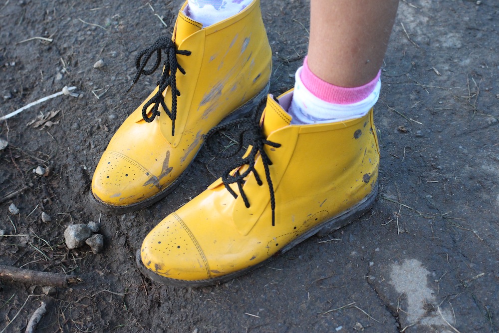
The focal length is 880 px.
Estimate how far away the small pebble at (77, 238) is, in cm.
94.1
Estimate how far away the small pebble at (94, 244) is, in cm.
94.1
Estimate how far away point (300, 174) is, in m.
0.873
